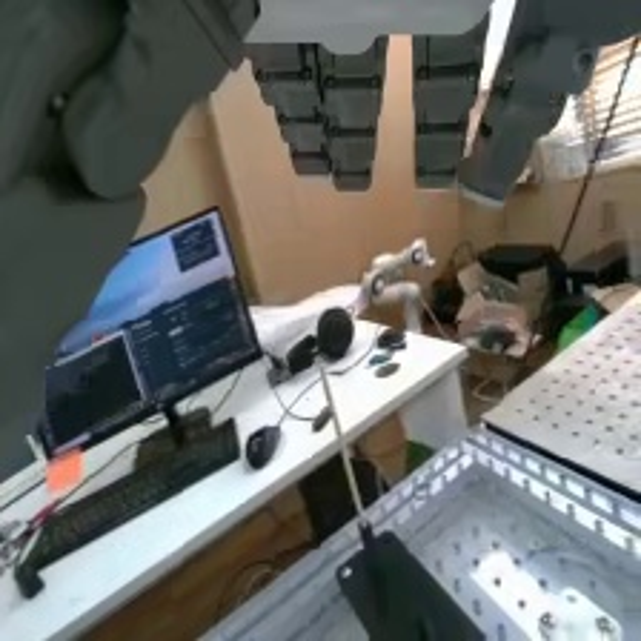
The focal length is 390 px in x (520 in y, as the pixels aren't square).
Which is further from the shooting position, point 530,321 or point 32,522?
point 530,321

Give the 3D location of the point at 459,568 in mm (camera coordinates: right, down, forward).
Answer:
(126, 175, 364)

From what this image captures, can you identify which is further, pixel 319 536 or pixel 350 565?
pixel 319 536

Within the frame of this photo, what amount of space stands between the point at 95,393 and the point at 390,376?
2.327ft

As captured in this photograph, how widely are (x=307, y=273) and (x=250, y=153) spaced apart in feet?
2.316

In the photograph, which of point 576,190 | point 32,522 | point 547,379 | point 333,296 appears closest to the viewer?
point 547,379

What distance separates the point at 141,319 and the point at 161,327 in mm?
50

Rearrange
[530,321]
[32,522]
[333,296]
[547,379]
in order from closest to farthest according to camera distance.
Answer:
1. [547,379]
2. [32,522]
3. [333,296]
4. [530,321]

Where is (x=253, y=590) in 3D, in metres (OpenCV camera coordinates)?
(-0.279, 0.800, 1.525)

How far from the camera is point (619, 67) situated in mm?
2224

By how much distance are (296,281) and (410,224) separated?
106.0 centimetres

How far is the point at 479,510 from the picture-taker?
410 millimetres

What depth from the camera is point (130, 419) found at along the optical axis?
3.160 ft

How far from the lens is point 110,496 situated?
0.855 m

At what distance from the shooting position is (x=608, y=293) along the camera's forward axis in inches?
80.61

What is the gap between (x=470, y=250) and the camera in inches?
134.05

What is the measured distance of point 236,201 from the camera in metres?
2.525

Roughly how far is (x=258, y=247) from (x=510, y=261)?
1570 mm

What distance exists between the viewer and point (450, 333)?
10.176 feet

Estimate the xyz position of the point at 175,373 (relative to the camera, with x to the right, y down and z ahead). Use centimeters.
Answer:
(-37.6, 10.3, 99.1)

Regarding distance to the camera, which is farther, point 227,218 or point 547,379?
point 227,218

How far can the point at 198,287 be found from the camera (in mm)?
1007

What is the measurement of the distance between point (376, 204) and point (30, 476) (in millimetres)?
2453
